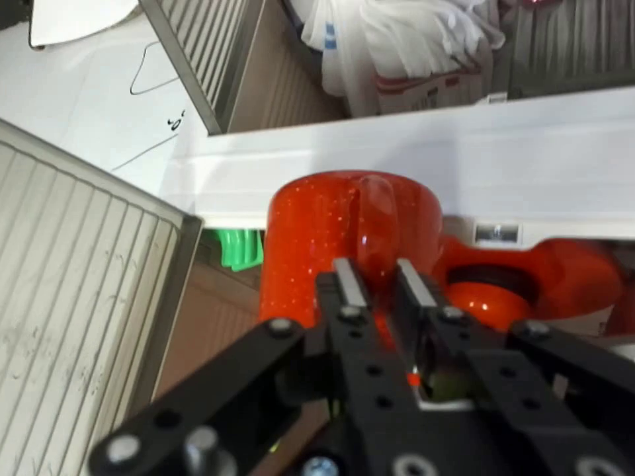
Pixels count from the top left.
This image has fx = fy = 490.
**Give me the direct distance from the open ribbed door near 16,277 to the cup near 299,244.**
around 16.9 cm

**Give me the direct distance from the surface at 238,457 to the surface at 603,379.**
around 7.8 cm

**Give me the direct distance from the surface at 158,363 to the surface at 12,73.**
around 135.6 cm

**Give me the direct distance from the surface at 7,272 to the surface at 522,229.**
around 25.9 cm

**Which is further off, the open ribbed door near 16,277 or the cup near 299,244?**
the open ribbed door

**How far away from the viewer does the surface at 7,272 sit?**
around 24.5 cm

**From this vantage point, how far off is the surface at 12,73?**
around 129.7 cm

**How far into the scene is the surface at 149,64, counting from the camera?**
around 98.5 cm

